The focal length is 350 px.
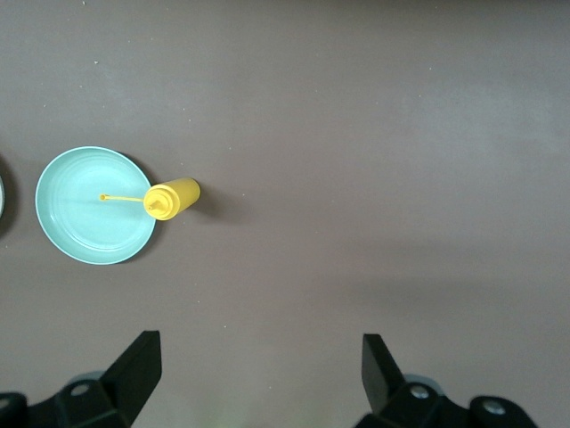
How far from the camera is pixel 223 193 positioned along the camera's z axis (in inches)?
23.35

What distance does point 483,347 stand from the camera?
0.655 m

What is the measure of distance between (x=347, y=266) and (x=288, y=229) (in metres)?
0.127

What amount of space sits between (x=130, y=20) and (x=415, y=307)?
0.689 meters

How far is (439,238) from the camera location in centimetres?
61.5

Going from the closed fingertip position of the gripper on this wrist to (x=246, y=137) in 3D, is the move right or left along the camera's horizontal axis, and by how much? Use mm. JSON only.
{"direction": "left", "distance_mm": 58}

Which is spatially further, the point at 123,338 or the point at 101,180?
the point at 123,338

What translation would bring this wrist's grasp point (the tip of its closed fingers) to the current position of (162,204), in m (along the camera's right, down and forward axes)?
(-0.148, -0.074, 0.275)

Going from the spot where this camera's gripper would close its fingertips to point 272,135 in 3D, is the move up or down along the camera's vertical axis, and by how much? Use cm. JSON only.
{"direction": "up", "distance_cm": 19.3}

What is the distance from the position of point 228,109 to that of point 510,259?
0.570 m

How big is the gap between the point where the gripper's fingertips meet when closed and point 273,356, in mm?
529

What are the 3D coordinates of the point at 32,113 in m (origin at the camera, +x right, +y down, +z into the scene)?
(-0.421, -0.168, 0.565)

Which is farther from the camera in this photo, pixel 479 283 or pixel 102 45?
pixel 479 283

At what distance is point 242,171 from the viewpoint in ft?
1.925

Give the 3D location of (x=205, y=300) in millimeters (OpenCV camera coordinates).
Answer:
(-149, 154, 628)

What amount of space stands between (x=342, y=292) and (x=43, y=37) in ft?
2.140

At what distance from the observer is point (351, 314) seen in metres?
0.637

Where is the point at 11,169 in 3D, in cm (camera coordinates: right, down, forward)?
(-47.0, -7.8, 58.1)

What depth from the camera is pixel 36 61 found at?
55.1 centimetres

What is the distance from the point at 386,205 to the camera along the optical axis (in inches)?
23.72

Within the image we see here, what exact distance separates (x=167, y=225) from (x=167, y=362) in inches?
10.50

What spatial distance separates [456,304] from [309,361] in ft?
0.969

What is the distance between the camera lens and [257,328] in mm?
640

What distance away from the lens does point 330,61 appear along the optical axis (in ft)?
1.834
